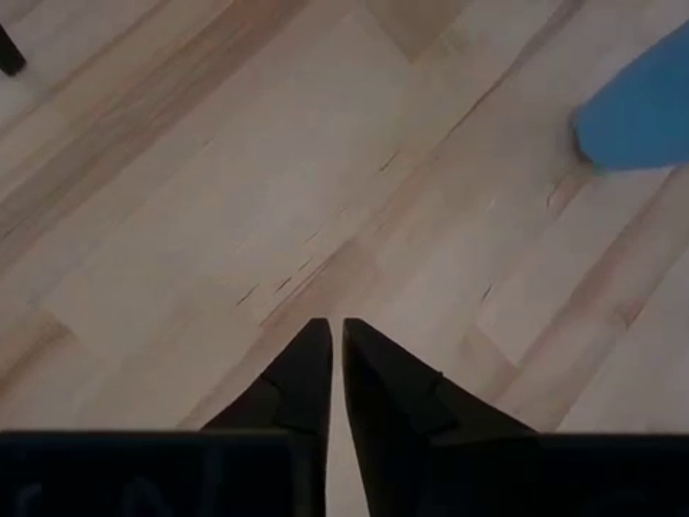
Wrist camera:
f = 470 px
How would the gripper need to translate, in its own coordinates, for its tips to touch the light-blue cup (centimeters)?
right by 18.3, then up by 4.5, then forward by 15.4
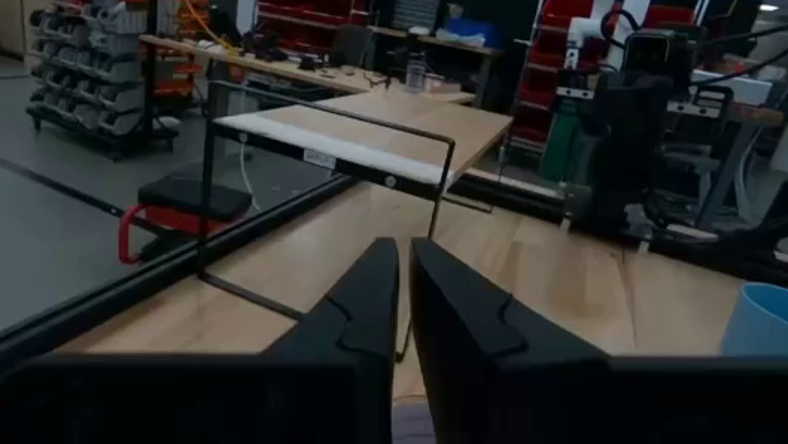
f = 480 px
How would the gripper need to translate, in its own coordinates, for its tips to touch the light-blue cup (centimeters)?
right by 26.5, then down by 14.3, then forward by 16.9
